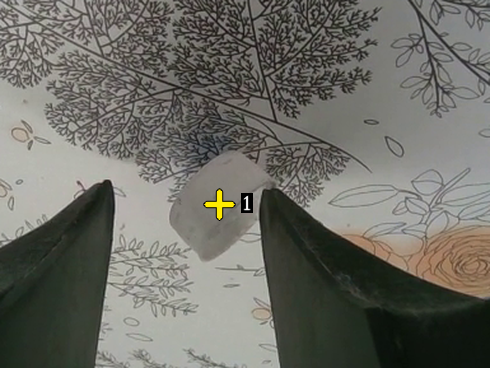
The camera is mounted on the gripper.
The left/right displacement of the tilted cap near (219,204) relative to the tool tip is 0.009 meters right.
